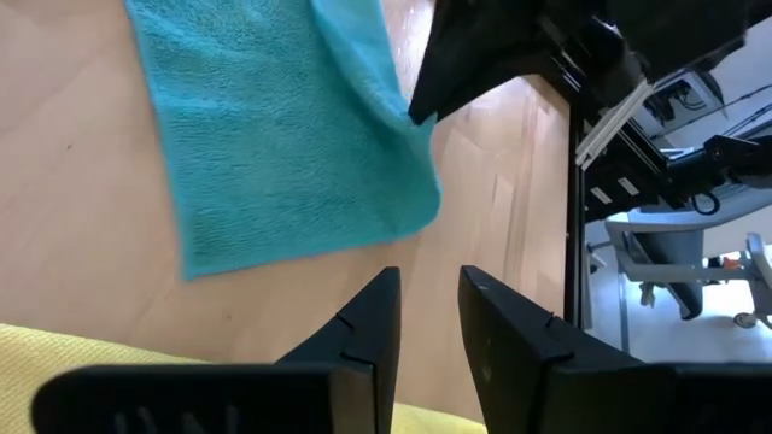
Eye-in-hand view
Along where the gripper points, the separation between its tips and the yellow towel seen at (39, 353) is four centimetres.
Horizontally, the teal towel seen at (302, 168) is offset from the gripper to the left.
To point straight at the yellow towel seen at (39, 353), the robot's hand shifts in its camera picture down.
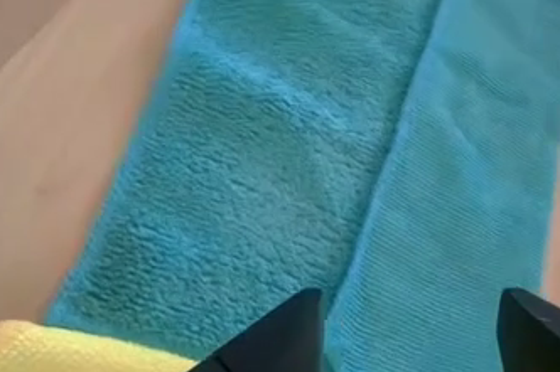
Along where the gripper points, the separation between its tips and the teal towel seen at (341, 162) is twelve centimetres.
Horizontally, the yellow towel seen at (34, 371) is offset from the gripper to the left.
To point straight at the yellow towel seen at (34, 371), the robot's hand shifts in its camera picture down.
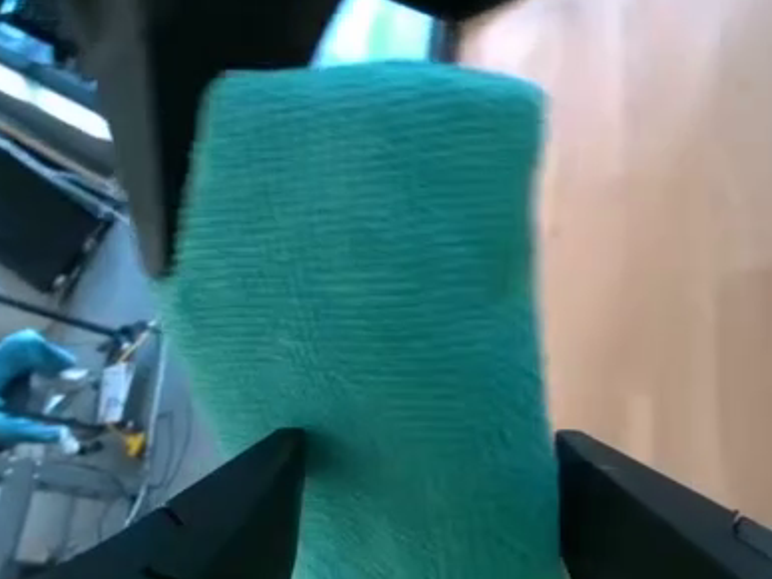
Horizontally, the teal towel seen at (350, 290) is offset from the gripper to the left.
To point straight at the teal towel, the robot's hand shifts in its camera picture up.
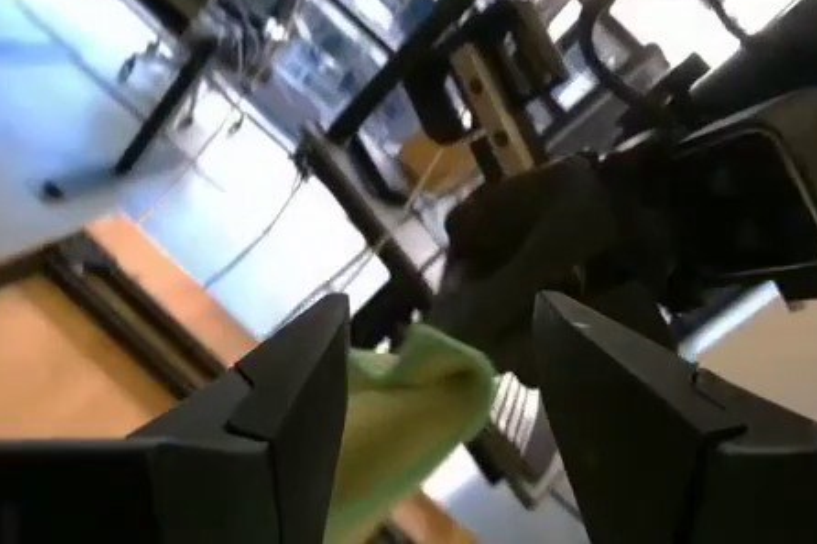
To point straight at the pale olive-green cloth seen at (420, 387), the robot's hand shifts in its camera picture down.
